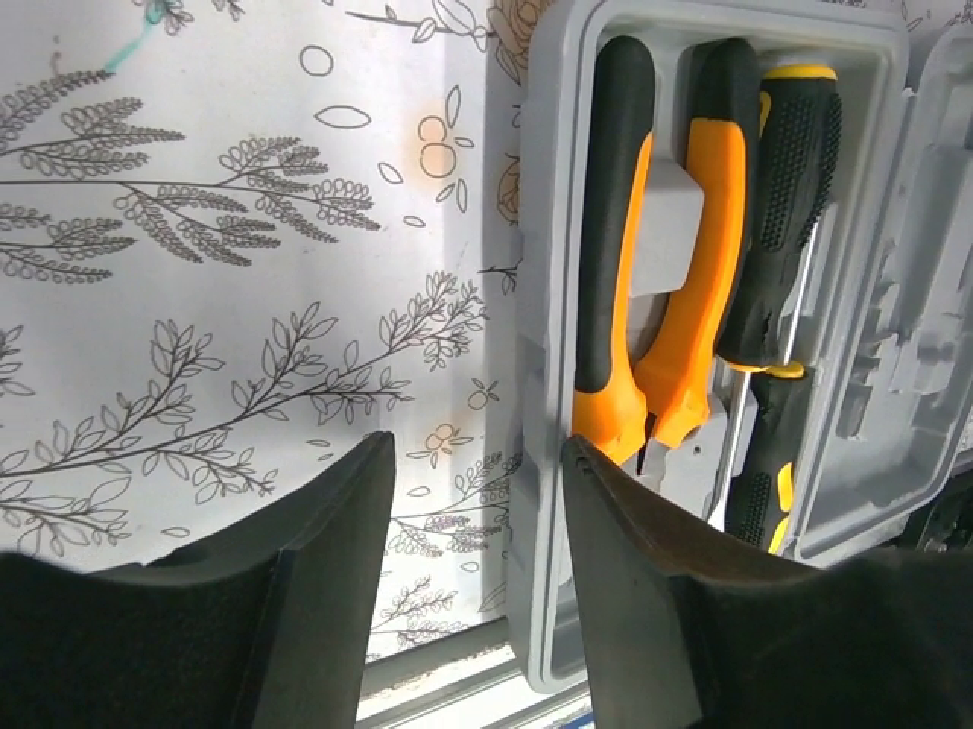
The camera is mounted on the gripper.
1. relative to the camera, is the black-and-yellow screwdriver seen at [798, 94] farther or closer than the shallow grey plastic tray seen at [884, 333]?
Closer.
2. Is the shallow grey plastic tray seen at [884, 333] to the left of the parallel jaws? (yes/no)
No.
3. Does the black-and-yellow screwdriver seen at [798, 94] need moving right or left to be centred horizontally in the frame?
Left.
